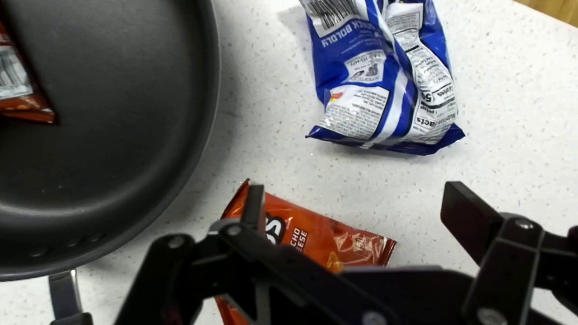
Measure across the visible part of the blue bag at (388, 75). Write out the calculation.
Real span ≈ 10.0 cm
Endpoints: (314, 80), (451, 72)
Span in pixels = sqrt((451 - 314)^2 + (80 - 72)^2) = 137 px
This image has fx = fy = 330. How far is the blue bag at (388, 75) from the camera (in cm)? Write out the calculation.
Depth = focal length * real span / span in pixels = 330 * 10.0 / 137 = 24.1 cm
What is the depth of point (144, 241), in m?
0.28
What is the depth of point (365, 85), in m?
0.23
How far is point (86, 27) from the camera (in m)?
0.24
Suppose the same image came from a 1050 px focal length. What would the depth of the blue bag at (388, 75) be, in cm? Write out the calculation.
Depth = focal length * real span / span in pixels = 1050 * 10.0 / 137 = 76.6 cm
